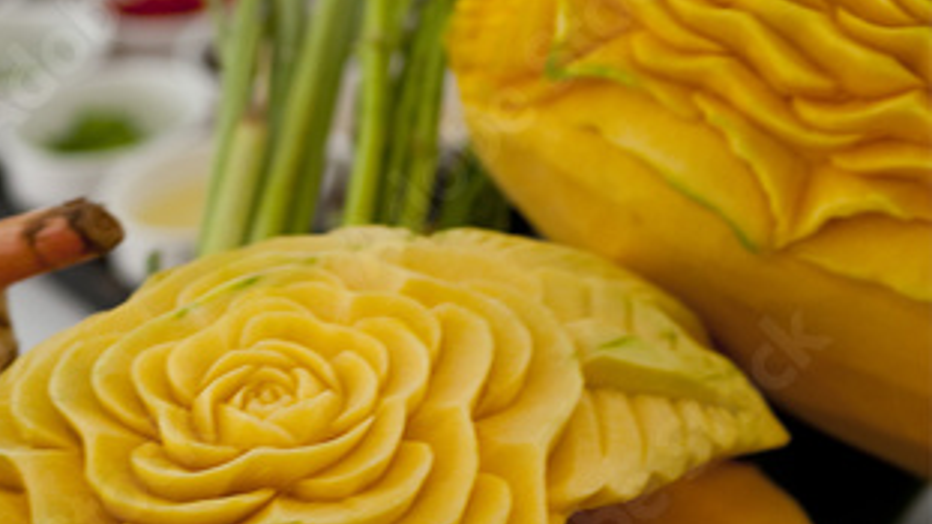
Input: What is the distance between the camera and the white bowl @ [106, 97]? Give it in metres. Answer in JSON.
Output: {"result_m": 0.837}
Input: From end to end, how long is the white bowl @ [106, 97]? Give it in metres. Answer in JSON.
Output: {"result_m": 0.081}
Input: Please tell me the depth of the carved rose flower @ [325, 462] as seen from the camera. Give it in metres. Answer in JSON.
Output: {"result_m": 0.410}
